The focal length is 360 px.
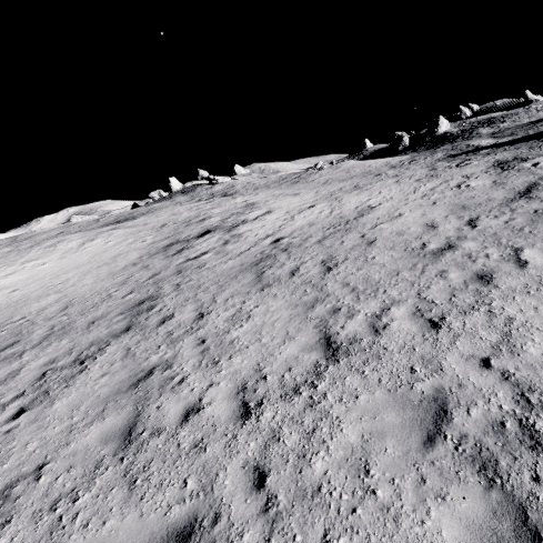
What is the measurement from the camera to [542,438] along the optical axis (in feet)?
15.1

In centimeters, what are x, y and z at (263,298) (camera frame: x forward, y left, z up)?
(1003, 23, -76)

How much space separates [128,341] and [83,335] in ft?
6.17

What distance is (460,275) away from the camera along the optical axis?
8764mm

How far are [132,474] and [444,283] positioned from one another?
7.62 metres

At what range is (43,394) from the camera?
7887mm

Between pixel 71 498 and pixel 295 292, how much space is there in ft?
21.7

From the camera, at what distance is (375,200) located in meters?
17.4

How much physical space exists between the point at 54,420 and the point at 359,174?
90.7 ft

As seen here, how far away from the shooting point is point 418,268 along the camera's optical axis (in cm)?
965

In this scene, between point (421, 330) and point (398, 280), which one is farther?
point (398, 280)

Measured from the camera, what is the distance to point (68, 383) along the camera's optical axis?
8091mm

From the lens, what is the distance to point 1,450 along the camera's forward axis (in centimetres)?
651

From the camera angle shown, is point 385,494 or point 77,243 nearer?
point 385,494

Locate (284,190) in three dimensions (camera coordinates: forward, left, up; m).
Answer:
(31.43, -1.13, 7.08)

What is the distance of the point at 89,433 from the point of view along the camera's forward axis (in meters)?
6.43

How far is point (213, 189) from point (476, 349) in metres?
40.0

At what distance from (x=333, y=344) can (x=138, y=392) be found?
4.17 m

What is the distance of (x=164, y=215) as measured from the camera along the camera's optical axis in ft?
81.3

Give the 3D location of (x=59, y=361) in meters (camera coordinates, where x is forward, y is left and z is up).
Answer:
(9.13, 5.58, -2.37)

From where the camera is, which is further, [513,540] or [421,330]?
[421,330]

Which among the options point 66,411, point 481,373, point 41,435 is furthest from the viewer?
point 66,411

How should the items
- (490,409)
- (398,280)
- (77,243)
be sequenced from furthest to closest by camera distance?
1. (77,243)
2. (398,280)
3. (490,409)
